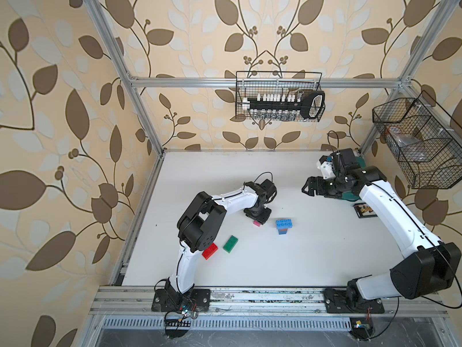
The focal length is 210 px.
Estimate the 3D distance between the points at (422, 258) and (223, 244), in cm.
65.6
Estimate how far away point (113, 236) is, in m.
0.86
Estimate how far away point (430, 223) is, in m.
0.81
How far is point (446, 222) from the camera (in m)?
0.75
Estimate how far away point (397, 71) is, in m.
0.91
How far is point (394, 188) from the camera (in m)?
1.01
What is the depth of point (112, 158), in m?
0.85
